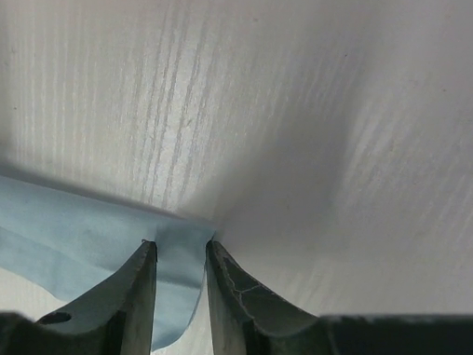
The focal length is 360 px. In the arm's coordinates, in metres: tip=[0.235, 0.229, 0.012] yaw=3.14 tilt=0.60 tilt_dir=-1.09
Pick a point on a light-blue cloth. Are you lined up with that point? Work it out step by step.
Light-blue cloth: at (62, 240)
Going straight down, the gripper lands at: (183, 245)
Offset right in the image: about -0.058 m
Offset up in the image: about -0.005 m
Image right, in the arm's axes = (cos(yaw), sin(yaw)) = (cos(3.14), sin(3.14)) = (-1.000, 0.002)
Image up, in the arm's axes = (-sin(yaw), cos(yaw)) = (-0.002, -1.000)
Move = offset right * image right + offset up * image up = -0.058 * (-1.000, 0.002) + (-0.005) * (-0.002, -1.000) = (0.058, 0.005) m
Target = tip + move = (0.235, 0.229) + (0.058, 0.005) = (0.293, 0.234) m
Distance to move = sqrt(0.058^2 + 0.005^2) = 0.058 m
Lined up (within 0.02 m)? 0.058 >= 0.02, so no
